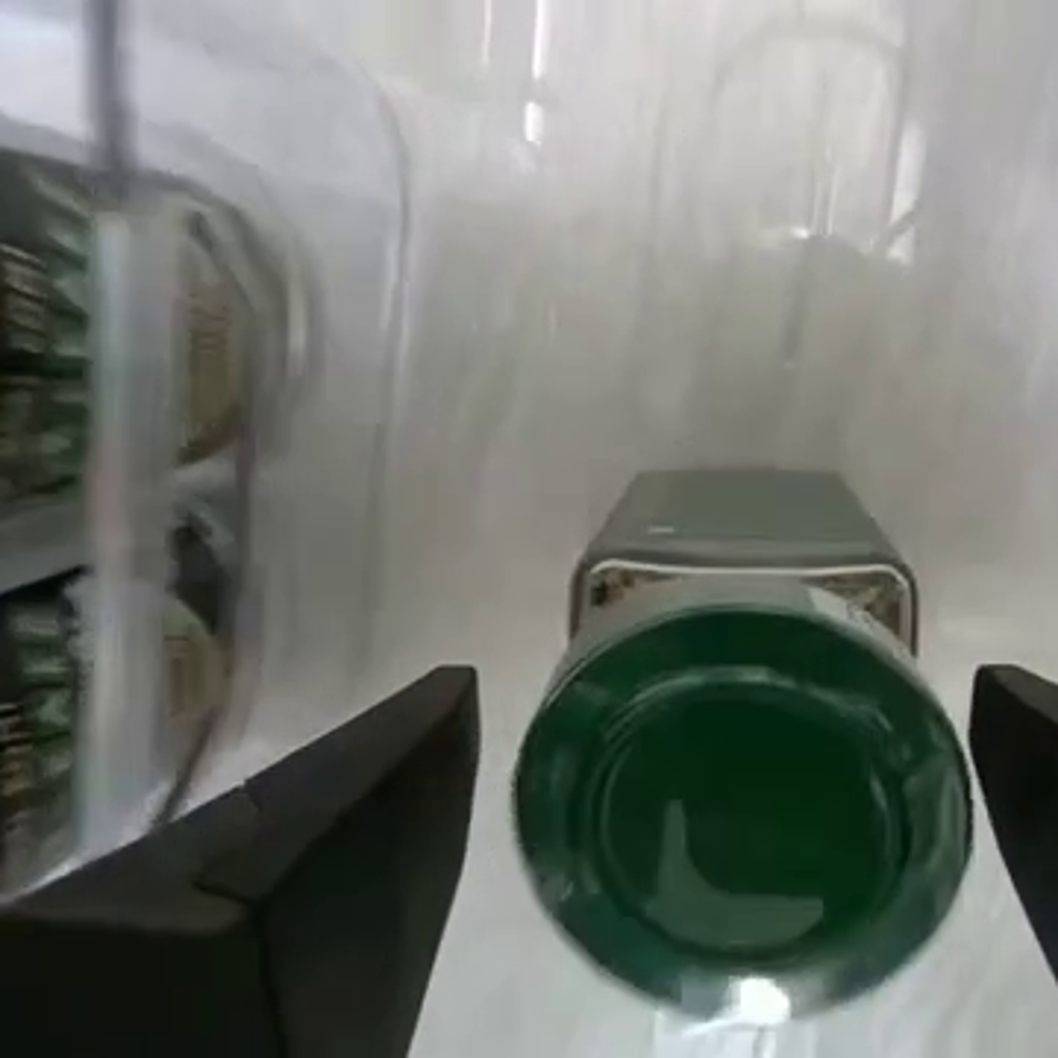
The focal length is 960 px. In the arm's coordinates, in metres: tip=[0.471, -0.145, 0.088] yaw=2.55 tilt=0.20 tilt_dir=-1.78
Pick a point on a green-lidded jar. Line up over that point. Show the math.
Green-lidded jar: pixel (745, 800)
Going straight down, the gripper lands at: (731, 704)
Error right in the image ~ 0.002 m
Error up in the image ~ -0.002 m
Image right, in the arm's axes = (cos(yaw), sin(yaw)) = (cos(2.55), sin(2.55)) = (-0.830, 0.558)
Image up, in the arm's axes = (-sin(yaw), cos(yaw)) = (-0.558, -0.830)
Move = error right * image right + error up * image up = 0.002 * (-0.830, 0.558) + (-0.002) * (-0.558, -0.830) = (-0.001, 0.003) m
Goal = tip + move = (0.471, -0.145) + (-0.001, 0.003) = (0.470, -0.142) m
Distance to move = sqrt((-0.001)**2 + 0.003**2) = 0.003 m
Lined up before the move (within 0.02 m)? 0.003 < 0.02, so yes
